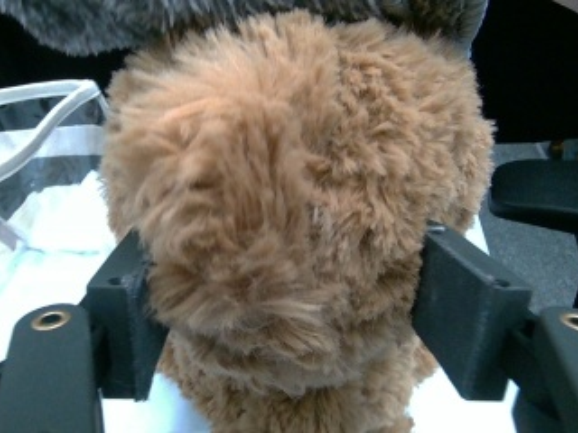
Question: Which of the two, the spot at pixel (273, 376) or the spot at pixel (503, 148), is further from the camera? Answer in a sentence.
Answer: The spot at pixel (503, 148) lies farther out.

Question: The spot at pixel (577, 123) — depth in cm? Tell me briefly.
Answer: Estimated at 119.3 centimeters.

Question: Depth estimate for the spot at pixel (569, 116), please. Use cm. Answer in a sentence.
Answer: It's roughly 118.2 centimeters from the lens.

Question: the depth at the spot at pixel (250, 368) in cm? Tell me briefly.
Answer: Close to 8.7 centimeters.

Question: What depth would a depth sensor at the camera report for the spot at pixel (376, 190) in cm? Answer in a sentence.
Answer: The spot at pixel (376, 190) sits about 7.9 centimeters away.

